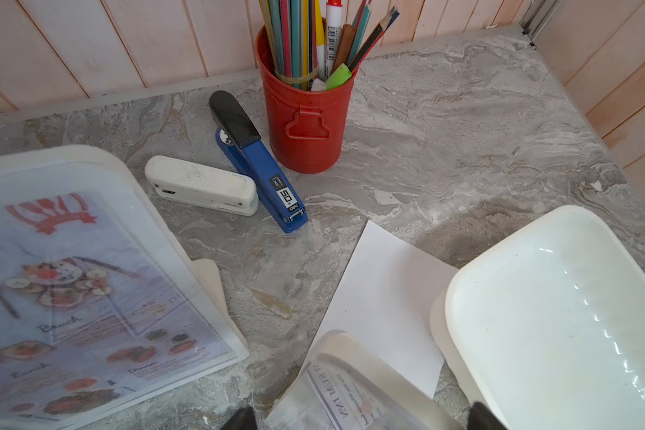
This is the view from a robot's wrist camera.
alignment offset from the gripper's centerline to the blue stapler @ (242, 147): 11.9 cm left, 5.0 cm up
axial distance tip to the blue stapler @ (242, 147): 24.0 cm
